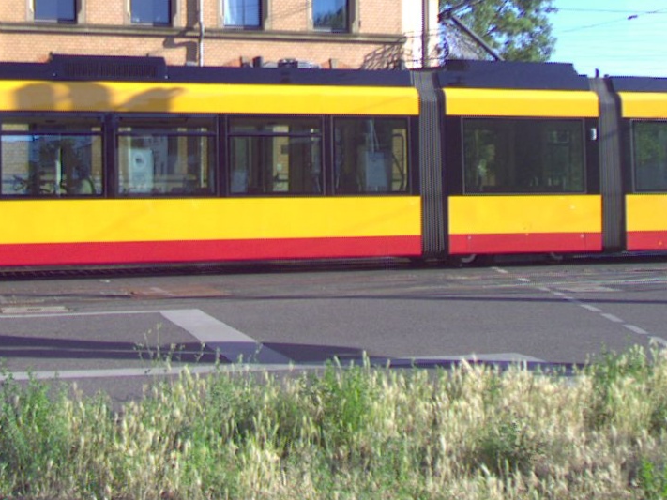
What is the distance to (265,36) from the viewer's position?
22.9 meters

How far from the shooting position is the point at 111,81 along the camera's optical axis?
1424 cm

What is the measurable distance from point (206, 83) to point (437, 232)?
4.54 metres

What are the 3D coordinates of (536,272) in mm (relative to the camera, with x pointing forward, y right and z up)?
(15952, 3129, -317)

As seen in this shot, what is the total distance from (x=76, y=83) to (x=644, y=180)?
1010 centimetres

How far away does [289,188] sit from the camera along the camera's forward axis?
15086mm

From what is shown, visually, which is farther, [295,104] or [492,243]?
[492,243]

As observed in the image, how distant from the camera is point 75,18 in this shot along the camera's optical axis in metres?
21.1

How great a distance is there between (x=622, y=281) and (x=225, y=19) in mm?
12301

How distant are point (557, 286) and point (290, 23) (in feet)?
39.6

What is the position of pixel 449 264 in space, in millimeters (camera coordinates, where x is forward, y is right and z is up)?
(17217, 1954, -224)

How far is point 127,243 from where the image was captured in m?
13.9

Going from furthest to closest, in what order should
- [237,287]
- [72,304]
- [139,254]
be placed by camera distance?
[139,254]
[237,287]
[72,304]

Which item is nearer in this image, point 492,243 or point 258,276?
point 258,276

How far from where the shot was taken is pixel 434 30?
26849 mm

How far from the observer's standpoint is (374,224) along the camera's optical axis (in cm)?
1560

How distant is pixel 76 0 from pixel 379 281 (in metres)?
11.4

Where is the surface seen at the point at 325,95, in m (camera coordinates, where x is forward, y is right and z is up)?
(15.19, -0.15, 2.41)

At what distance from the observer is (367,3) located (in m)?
24.1

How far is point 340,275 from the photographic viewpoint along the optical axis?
14.8 meters

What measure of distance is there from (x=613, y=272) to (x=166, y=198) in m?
7.02

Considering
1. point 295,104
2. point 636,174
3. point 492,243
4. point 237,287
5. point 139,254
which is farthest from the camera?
point 636,174

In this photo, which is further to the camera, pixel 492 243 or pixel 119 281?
pixel 492 243
